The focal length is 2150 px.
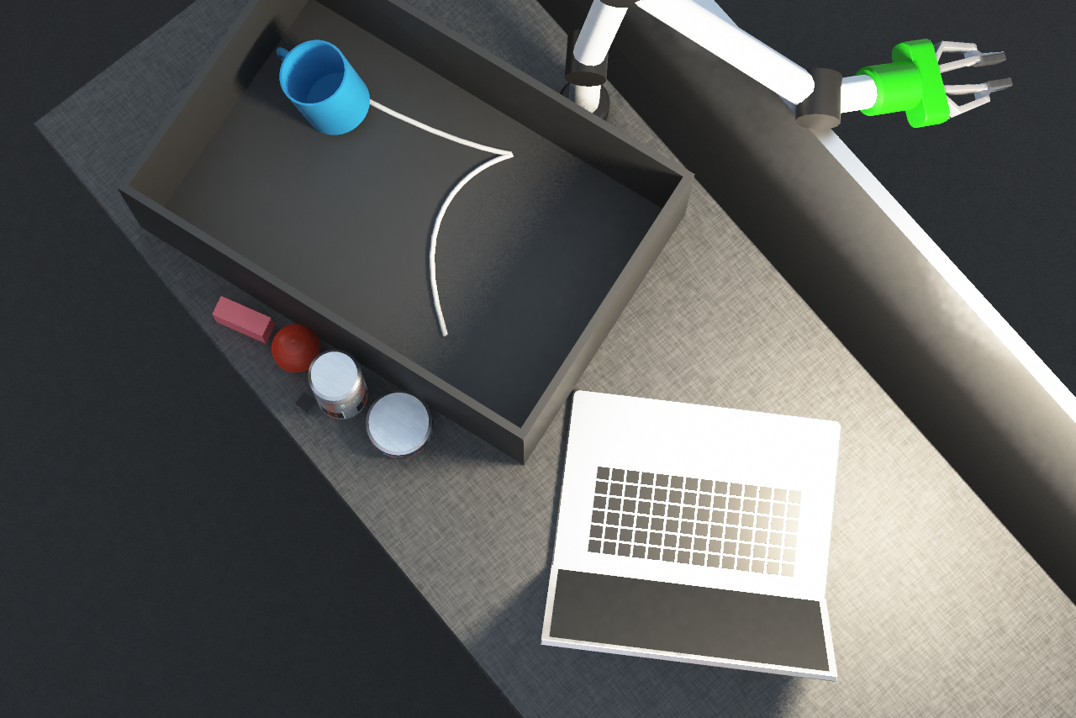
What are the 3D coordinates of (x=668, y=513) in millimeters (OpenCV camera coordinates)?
(167, 197, 2747)

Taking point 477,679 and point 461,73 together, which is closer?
point 461,73

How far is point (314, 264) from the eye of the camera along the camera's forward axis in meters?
2.832

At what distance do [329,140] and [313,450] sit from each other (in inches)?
16.53

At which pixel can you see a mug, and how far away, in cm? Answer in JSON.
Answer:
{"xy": [324, 87], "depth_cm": 288.0}

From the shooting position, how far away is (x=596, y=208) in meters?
2.851

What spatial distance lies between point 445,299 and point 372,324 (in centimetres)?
10.0

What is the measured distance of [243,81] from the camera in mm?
2859

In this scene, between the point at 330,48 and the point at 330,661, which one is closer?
the point at 330,48

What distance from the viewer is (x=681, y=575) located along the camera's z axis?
2730 mm

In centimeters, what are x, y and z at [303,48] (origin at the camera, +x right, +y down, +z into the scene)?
(-30.5, -40.3, 279.1)

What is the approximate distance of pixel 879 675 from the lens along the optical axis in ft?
8.903

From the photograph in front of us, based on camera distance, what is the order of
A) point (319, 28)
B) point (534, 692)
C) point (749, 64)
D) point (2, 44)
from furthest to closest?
point (2, 44) > point (319, 28) > point (534, 692) > point (749, 64)

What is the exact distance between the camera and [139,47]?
2905 millimetres

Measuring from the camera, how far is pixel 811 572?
2.732 m

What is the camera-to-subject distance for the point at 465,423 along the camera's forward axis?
2746 millimetres

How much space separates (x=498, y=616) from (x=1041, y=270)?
54.95 inches

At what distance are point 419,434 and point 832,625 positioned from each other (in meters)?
0.578
